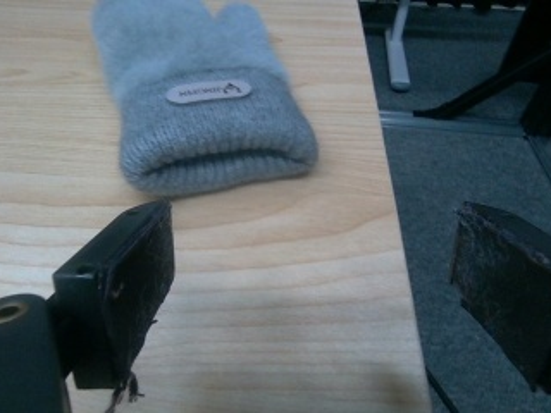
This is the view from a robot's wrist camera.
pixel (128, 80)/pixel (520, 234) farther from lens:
pixel (128, 80)
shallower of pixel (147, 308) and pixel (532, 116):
pixel (147, 308)
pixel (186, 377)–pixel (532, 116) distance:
1.323 metres
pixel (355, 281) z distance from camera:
0.142 metres
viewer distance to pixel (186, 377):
0.117 metres
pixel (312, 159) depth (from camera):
0.173 metres
